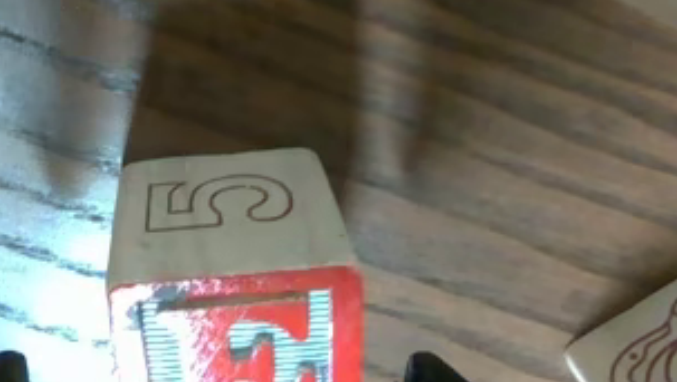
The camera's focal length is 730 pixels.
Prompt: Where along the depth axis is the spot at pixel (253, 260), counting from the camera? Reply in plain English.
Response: Roughly 86 millimetres from the viewpoint.

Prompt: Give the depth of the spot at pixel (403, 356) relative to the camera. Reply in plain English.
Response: Estimated at 135 millimetres.

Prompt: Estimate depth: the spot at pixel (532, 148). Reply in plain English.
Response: 119 millimetres, roughly.

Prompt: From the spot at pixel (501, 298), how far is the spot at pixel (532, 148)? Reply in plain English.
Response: About 29 millimetres, straight-line.

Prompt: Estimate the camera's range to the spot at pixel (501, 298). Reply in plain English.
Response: Estimated at 133 millimetres.

